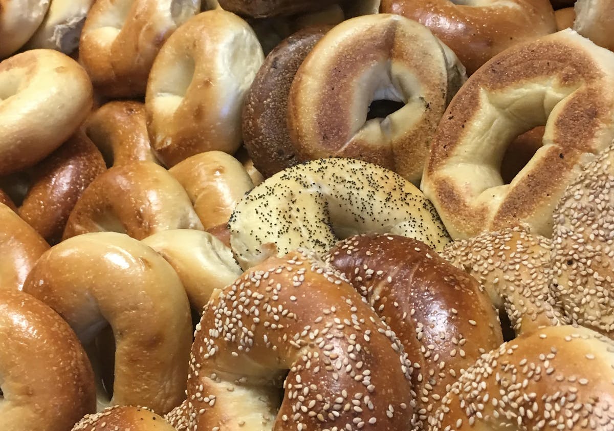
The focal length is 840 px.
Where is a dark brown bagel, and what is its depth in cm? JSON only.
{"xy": [275, 102], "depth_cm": 46.7}
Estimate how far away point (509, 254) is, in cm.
35.3
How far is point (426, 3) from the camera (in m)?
0.45
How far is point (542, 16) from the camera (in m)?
0.45
